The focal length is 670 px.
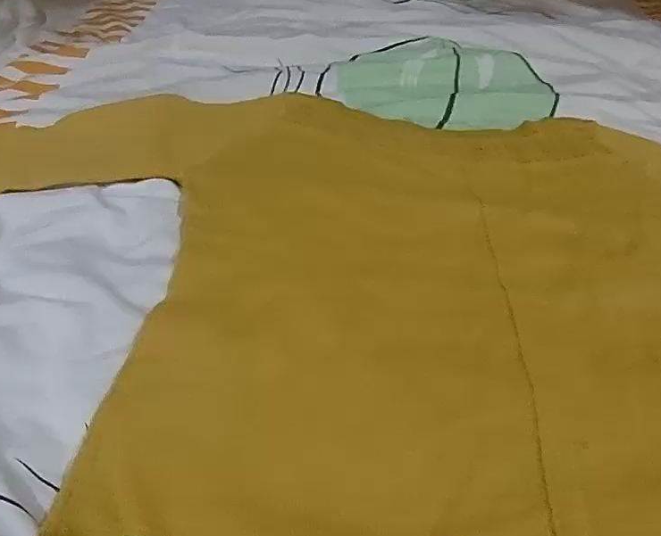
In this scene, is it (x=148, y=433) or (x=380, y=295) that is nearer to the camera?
(x=148, y=433)

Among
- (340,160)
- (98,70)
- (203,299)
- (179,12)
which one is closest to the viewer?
(203,299)

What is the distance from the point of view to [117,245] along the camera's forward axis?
39.8 centimetres

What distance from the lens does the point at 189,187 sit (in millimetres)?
452

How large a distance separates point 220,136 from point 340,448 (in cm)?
31.1

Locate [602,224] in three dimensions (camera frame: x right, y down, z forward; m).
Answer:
(0.191, -0.037, 0.443)

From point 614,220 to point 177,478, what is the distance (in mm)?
349

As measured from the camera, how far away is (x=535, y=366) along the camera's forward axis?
12.89 inches

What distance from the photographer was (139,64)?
656mm

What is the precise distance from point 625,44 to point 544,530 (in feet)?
2.563

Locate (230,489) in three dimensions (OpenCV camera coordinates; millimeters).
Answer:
(-41, 90, 259)

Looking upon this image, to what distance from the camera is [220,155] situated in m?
0.489

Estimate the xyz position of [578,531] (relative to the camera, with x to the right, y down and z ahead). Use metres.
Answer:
(0.105, 0.105, 0.248)

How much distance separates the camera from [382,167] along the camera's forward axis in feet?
1.610

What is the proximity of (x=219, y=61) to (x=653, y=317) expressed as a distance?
491 mm

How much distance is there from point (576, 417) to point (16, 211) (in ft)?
1.225

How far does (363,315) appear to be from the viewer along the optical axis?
35.2 cm

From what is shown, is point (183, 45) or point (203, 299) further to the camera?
point (183, 45)

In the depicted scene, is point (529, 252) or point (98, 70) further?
point (98, 70)

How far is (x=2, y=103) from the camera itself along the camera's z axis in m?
0.585

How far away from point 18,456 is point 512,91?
55.6cm

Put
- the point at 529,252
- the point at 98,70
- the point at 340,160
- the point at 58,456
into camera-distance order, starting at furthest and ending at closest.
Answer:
the point at 98,70
the point at 340,160
the point at 529,252
the point at 58,456

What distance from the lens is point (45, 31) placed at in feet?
2.464
